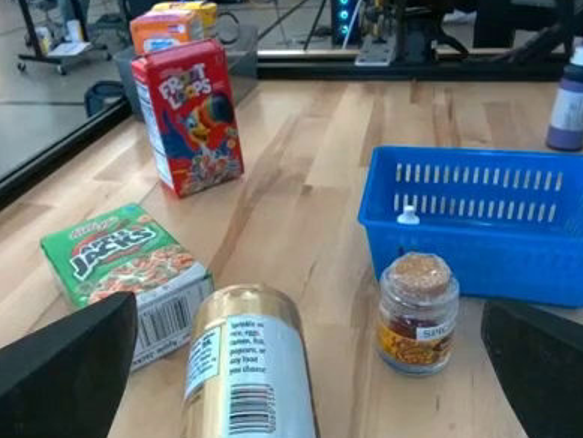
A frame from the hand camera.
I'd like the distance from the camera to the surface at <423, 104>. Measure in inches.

27.2 inches

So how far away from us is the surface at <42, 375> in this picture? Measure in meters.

0.068 meters

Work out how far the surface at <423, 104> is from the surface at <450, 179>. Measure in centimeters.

28.9 centimeters

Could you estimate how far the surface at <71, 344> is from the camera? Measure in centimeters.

7.7 centimeters

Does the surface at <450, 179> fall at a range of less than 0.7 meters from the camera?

Yes

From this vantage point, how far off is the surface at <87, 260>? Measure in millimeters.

345 millimeters

